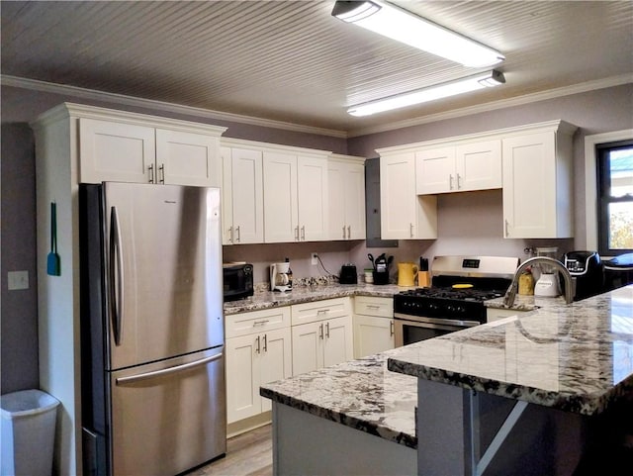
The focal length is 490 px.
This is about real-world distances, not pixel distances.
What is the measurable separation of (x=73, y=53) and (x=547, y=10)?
8.31 feet

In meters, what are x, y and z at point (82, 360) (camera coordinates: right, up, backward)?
(-1.39, -0.73, -2.93)

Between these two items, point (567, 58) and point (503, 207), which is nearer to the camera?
point (567, 58)

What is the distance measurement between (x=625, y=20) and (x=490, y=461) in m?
2.54

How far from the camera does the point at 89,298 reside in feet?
9.43

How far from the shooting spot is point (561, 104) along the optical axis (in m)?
3.85

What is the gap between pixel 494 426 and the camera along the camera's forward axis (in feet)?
3.36

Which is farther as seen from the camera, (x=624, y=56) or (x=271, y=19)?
(x=624, y=56)

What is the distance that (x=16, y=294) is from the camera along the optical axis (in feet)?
10.5

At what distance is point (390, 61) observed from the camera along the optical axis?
10.1 ft

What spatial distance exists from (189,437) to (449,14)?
2846 mm

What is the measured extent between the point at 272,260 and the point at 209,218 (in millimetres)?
1435

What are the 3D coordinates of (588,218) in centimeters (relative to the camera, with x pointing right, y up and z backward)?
(206, 15, -372)

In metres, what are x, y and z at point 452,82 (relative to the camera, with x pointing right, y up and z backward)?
(0.96, 1.09, -3.46)

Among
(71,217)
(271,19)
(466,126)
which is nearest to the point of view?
(271,19)

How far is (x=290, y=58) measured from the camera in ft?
9.71

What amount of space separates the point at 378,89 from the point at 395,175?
1075mm

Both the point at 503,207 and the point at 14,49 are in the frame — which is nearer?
the point at 14,49

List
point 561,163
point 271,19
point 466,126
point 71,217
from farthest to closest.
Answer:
point 466,126, point 561,163, point 71,217, point 271,19

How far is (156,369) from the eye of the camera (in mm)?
2926

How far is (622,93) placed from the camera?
11.6 ft

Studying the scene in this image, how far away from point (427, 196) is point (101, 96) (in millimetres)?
2823

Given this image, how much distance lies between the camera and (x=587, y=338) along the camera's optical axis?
1198 millimetres
